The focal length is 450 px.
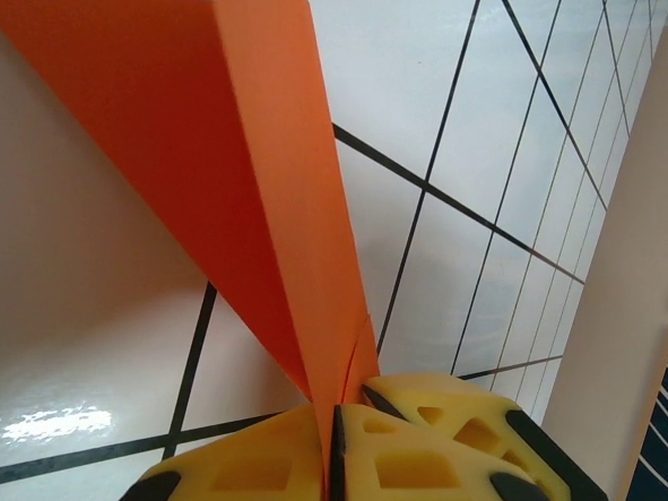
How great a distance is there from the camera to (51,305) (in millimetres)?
91

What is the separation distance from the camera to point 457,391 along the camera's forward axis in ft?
0.406

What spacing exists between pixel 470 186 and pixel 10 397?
0.700 feet

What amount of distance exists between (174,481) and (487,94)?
8.79 inches

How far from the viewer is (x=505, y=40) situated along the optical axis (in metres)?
0.229

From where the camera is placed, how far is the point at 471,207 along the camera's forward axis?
0.246 m

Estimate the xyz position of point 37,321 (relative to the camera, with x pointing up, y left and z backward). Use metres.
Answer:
(-0.015, 0.061, -0.090)

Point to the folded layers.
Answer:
(252,156)

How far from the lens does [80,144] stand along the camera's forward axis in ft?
0.292

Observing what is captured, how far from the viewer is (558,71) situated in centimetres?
30.5

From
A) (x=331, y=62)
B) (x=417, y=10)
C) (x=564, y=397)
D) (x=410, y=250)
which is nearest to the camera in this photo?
(x=331, y=62)

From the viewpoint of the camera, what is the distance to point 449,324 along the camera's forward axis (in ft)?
0.850

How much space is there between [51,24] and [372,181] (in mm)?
112

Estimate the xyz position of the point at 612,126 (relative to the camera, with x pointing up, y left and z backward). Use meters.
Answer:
(0.134, -0.300, -0.484)

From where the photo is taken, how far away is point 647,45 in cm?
52.7

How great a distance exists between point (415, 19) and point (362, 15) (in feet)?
0.107

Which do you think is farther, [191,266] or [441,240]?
[441,240]
